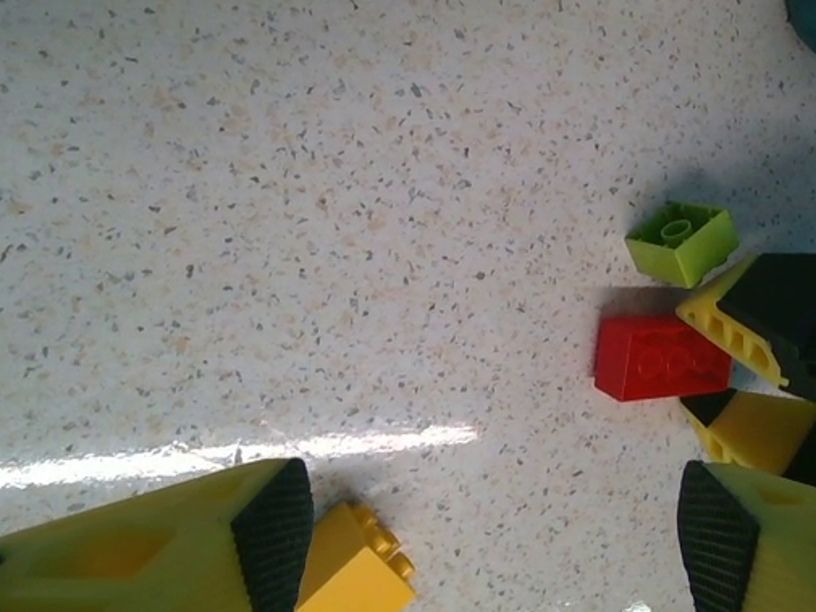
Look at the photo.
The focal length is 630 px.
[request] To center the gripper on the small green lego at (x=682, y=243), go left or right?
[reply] right
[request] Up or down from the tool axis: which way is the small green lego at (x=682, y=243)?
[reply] down
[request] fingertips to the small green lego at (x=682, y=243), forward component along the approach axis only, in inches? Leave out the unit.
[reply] 6.5
